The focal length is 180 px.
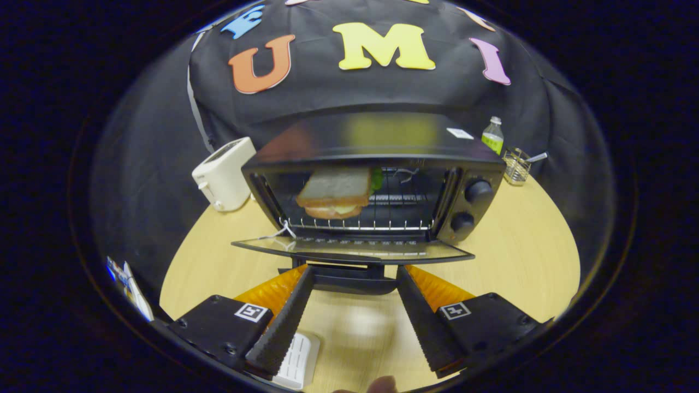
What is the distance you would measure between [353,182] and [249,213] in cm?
33.7

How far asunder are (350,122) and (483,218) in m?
0.338

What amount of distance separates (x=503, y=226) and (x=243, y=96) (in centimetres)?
95.6

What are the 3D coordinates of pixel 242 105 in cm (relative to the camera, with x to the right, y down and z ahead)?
(-45.4, -45.9, 50.8)

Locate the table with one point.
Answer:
[519, 256]

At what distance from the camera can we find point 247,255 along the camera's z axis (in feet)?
0.955

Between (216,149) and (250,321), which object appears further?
(216,149)

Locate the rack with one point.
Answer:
(382,221)

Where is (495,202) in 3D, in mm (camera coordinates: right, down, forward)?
(339, -3, 334)

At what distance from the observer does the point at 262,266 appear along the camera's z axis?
0.270 m

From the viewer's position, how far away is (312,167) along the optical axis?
177 millimetres

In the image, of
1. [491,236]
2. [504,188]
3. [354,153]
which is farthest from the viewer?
[504,188]

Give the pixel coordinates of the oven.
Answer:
(377, 185)

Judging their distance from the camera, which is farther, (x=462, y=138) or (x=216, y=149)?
(x=216, y=149)

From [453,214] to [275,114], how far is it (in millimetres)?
685

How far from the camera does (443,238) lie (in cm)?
24.8

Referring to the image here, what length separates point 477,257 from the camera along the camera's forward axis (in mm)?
236

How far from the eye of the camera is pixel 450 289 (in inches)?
3.61

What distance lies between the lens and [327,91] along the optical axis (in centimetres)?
50.2

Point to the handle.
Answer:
[349,279]

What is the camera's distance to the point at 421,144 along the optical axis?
0.578 ft

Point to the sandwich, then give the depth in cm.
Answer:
(334,192), 18.5 cm
